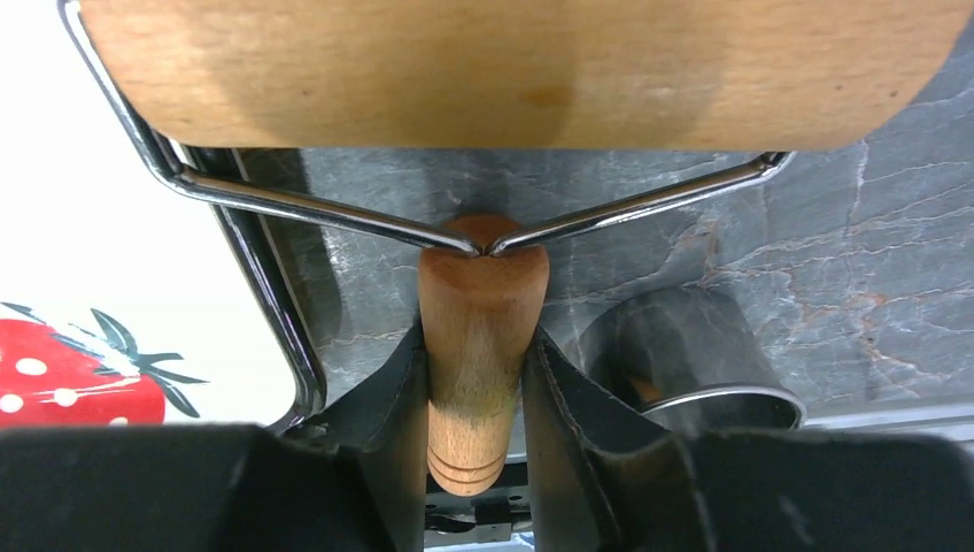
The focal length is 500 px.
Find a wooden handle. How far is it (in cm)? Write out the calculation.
Location: (245, 74)
Opposite edges: (111, 74), (933, 74)
Span in the image = 933 - 111 = 822 px
True span ~ 10.5 cm
Depth = focal length * true span / span in the image = 500 * 10.5 / 822 = 6.4 cm
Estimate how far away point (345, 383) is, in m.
0.17
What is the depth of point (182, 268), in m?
0.12
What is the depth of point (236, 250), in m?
0.10
